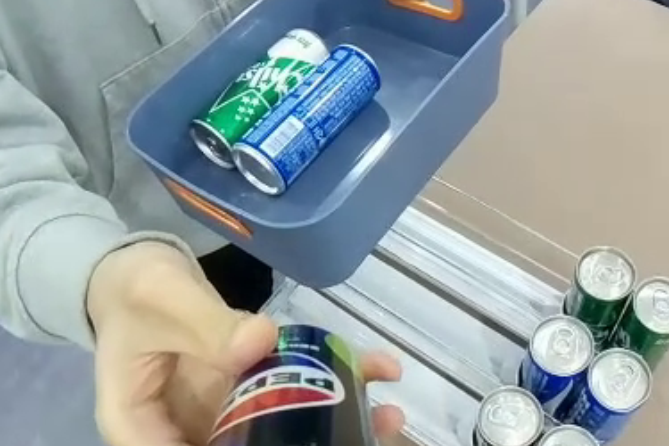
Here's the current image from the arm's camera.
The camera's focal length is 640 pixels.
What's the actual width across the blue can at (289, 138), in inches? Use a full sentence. Side to side, the width of the blue can at (289, 138) is about 1.9 inches.
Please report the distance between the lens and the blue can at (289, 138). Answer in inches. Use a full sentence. The picture puts the blue can at (289, 138) at a depth of 18.1 inches.
